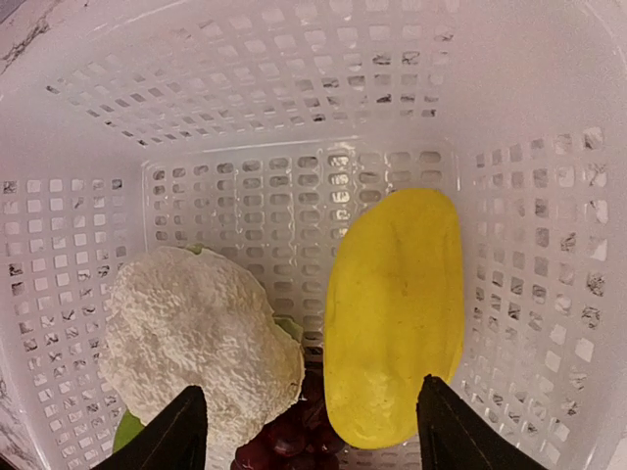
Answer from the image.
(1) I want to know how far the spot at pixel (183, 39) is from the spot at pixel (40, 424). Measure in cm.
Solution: 19.9
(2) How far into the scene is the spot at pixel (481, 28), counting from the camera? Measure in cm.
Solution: 7.6
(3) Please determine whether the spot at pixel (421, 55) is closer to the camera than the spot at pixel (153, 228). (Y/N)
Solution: Y.
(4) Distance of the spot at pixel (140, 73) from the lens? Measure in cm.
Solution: 11.4
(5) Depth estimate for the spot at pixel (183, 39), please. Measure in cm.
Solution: 9.7
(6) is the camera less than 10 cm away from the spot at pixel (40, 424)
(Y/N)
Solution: N.
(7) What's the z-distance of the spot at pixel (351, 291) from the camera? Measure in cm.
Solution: 13.5
